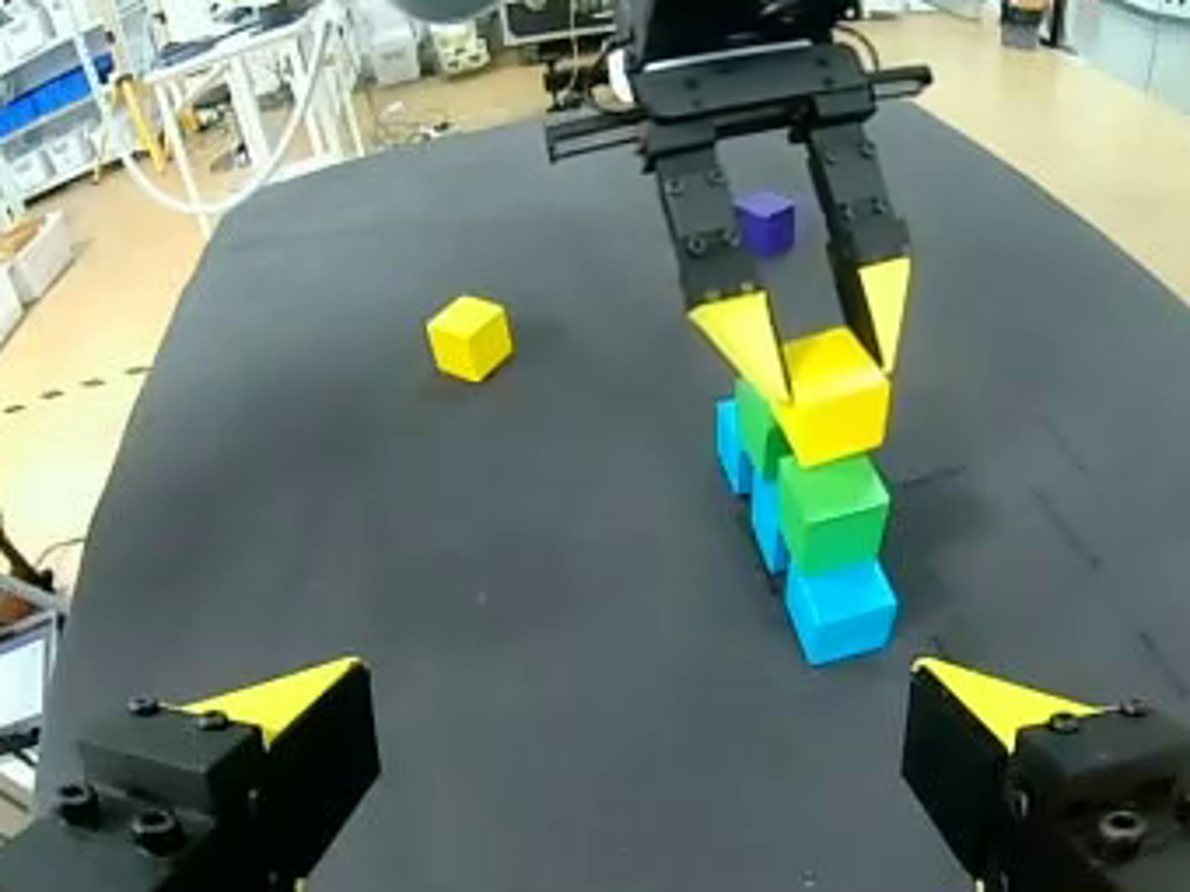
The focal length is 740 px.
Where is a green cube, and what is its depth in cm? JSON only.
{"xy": [834, 505], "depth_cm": 23.0}
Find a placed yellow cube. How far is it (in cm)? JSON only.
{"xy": [841, 393], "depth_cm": 22.5}
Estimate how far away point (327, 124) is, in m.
2.465
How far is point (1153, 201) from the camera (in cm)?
214.8
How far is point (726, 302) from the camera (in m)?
0.225
